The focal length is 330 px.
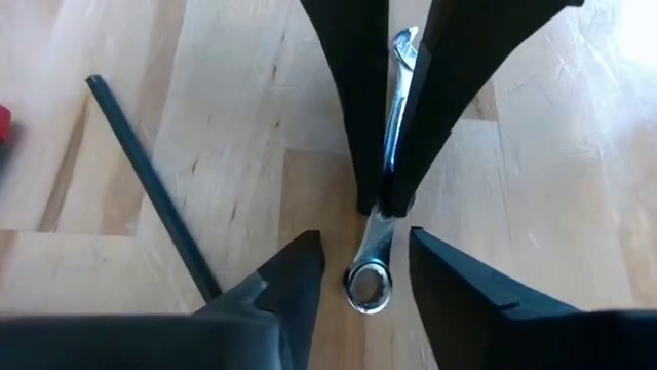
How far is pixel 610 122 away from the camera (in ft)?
0.440

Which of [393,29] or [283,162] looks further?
[393,29]

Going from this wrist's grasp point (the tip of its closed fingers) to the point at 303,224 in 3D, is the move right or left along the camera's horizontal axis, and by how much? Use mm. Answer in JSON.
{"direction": "left", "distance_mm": 20}

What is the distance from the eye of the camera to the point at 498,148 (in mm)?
122

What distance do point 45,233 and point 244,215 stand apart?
0.053 metres

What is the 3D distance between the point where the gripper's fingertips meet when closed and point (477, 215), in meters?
0.039

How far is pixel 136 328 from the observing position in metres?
0.035

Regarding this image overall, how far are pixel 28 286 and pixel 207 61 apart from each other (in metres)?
0.082

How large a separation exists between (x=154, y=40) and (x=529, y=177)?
140 mm

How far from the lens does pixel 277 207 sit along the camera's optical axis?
102 mm

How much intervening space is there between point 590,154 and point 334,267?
110mm

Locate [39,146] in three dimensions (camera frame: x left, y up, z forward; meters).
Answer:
(0.086, 0.011, 0.096)

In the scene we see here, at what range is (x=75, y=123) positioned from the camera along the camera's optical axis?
0.327 feet

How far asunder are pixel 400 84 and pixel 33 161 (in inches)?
4.61

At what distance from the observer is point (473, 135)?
0.121m

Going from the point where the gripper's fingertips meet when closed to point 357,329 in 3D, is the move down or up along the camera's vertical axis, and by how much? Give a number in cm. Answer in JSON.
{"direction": "down", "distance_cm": 2.3}

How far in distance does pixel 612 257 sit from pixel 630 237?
0.040ft

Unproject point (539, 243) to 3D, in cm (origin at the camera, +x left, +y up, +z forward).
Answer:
(-7.0, -2.0, 11.3)

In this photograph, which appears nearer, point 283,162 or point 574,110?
point 283,162

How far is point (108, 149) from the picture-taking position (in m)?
0.099

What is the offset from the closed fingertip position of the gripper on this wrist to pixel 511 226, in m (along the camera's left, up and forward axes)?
(-0.050, 0.004, 0.004)

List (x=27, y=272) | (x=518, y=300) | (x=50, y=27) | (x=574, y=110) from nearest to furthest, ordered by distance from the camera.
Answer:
1. (x=518, y=300)
2. (x=27, y=272)
3. (x=50, y=27)
4. (x=574, y=110)

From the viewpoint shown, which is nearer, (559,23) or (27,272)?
(27,272)

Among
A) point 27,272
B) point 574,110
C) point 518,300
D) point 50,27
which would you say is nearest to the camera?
point 518,300

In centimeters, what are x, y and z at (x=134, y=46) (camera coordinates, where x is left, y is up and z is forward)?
(6.7, 4.6, 11.0)

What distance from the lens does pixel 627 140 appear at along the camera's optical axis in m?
0.133

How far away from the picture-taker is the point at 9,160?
0.094 meters
